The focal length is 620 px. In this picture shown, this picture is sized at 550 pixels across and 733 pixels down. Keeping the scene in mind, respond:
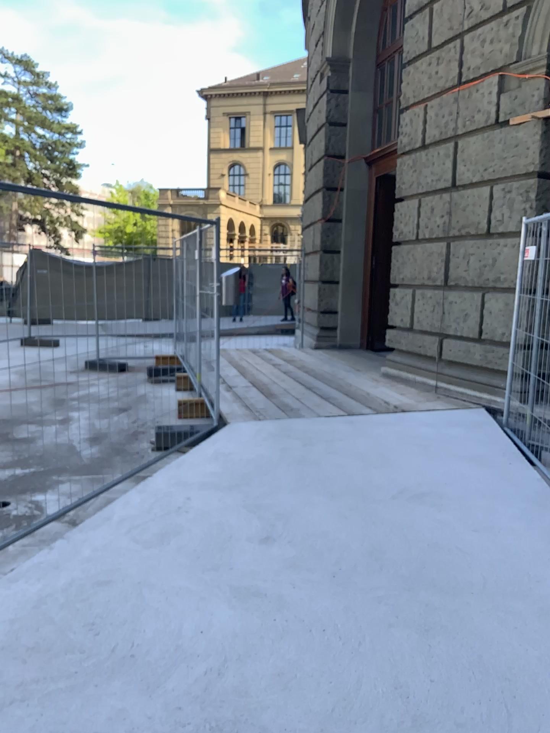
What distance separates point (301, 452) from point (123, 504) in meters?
1.45

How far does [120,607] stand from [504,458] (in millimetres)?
2969

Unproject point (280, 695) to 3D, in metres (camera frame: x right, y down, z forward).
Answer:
(0.02, 1.18, 2.15)

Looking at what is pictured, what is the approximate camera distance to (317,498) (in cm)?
378

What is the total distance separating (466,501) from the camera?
12.2ft

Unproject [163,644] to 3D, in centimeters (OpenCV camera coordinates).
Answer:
(-43, 112, 241)

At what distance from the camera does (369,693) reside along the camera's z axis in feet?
7.07

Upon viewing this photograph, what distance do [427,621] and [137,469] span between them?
2.81m

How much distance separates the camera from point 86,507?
13.2 ft

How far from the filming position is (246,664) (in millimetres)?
2299

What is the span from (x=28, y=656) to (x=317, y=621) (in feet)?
3.73

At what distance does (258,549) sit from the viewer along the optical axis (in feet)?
10.3

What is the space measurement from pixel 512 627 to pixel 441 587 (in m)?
0.37

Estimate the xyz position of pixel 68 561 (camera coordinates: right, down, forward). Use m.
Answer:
(-1.02, 1.00, 3.05)

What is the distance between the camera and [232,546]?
3.18 m

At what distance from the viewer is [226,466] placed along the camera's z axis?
433 centimetres

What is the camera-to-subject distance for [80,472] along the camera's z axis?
4.73 metres
